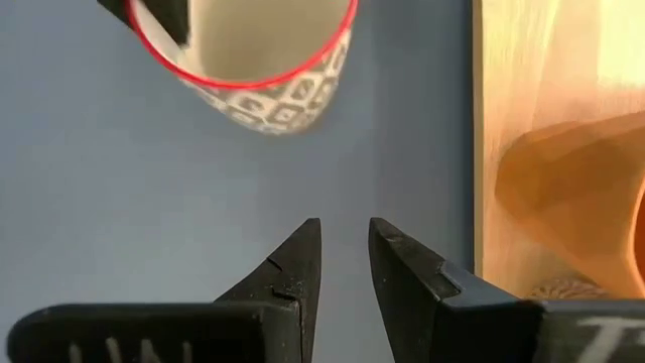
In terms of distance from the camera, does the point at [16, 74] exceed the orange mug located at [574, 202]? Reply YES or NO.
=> YES
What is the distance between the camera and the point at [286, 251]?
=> Around 8.0 cm
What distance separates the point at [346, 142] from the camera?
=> Around 24.4 cm
